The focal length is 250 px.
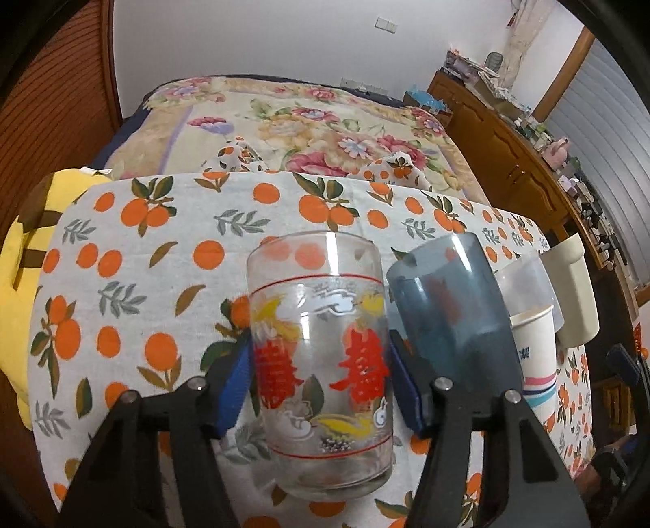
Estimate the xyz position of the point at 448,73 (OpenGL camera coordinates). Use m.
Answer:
(1.045, 1.623, -1.385)

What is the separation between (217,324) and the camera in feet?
0.422

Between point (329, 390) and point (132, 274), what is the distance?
0.446ft

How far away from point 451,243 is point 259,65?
1961 millimetres

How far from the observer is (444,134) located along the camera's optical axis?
39.55 inches

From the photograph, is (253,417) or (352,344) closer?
(352,344)

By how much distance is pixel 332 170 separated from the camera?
64.5 centimetres

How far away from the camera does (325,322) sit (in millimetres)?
84

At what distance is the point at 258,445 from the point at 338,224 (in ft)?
0.518

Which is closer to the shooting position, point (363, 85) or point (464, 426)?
point (464, 426)

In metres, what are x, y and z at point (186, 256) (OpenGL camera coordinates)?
(-0.086, 0.008, -0.141)

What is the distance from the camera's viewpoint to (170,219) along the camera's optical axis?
0.489ft

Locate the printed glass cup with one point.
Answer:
(320, 361)

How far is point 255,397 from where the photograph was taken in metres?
0.116

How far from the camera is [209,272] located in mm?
141

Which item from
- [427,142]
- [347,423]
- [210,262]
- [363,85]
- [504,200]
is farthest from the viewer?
[363,85]

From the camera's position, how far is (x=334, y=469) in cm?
6.7

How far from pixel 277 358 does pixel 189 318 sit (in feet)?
0.238
